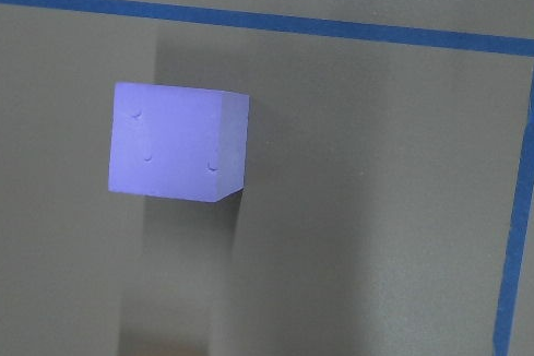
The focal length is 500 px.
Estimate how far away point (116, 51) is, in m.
0.337
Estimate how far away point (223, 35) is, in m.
0.326
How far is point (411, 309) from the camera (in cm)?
31.7
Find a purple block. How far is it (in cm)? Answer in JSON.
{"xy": [177, 138], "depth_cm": 27.0}
